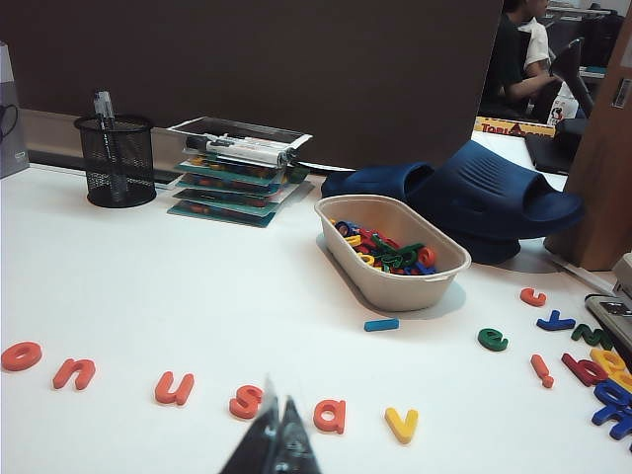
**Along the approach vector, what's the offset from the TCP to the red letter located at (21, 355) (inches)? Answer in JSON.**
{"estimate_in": 6.6}

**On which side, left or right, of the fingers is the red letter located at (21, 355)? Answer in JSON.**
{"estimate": "left"}

